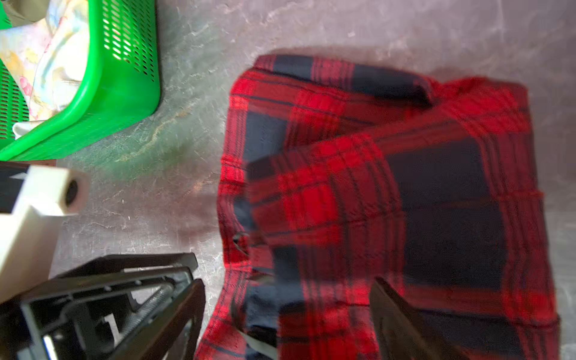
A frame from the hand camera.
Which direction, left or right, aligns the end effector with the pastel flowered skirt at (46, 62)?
Left
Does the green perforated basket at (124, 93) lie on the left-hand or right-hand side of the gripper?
Left
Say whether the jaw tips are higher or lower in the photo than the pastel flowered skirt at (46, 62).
Lower
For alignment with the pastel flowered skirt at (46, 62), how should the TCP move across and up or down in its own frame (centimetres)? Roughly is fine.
Left: 31 cm / up: 9 cm
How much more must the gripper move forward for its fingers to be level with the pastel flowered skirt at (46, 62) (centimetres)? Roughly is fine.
Approx. 25 cm
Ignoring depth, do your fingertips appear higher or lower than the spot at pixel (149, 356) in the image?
Higher
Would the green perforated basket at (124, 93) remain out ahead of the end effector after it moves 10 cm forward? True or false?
True
